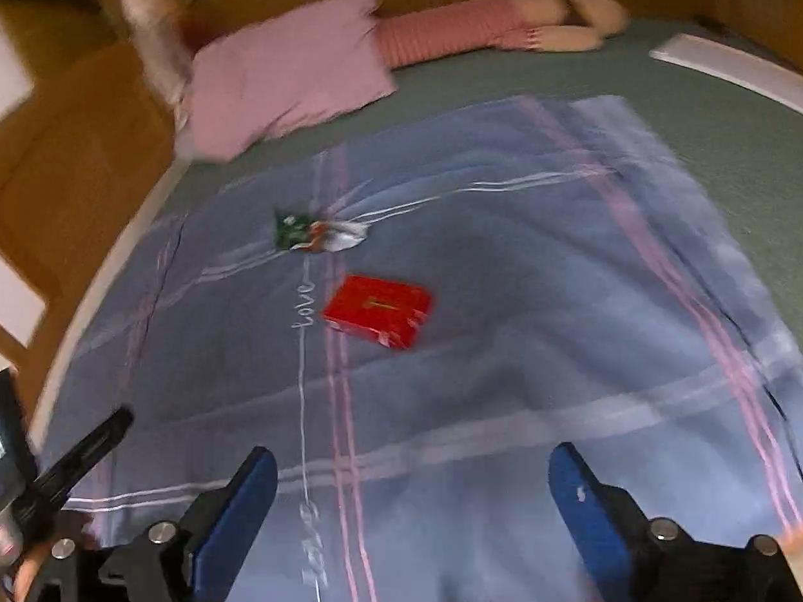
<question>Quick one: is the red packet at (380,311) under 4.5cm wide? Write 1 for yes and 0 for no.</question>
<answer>0</answer>
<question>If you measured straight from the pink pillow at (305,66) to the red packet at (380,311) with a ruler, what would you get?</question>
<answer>Straight line: 715mm.</answer>
